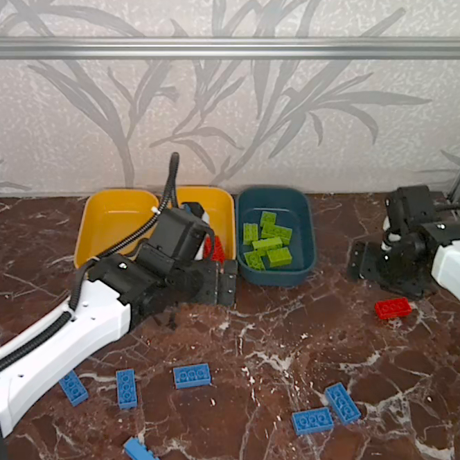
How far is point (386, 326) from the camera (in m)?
1.010
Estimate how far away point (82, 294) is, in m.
0.548
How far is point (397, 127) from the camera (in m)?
1.137
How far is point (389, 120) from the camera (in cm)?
112.1
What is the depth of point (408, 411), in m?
0.899
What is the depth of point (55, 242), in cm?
115.0
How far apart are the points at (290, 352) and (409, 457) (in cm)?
26.0
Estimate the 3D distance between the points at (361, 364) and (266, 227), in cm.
35.3
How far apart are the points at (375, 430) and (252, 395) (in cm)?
21.6
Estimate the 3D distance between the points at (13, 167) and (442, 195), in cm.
103.8
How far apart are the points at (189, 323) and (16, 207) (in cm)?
52.4
